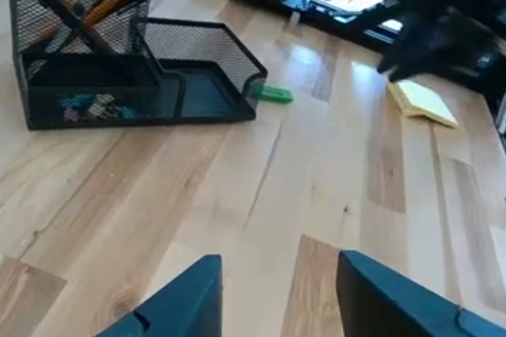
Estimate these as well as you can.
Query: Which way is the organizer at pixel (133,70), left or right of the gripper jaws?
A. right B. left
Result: B
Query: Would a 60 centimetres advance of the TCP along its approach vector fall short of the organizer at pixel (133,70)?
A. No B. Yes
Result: A
